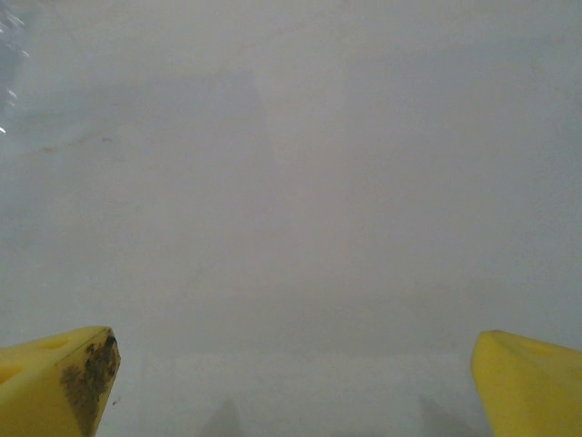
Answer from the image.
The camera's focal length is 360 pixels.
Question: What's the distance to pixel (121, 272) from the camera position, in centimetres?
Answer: About 16.7 centimetres.

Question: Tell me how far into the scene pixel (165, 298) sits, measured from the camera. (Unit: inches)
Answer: About 6.2 inches.

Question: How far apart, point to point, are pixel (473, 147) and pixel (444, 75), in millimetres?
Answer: About 63 millimetres.

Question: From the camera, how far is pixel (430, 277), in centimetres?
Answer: About 14.8 centimetres.

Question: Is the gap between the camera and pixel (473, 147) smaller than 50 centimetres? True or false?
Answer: True.

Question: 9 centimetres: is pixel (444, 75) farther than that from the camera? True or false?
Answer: True.

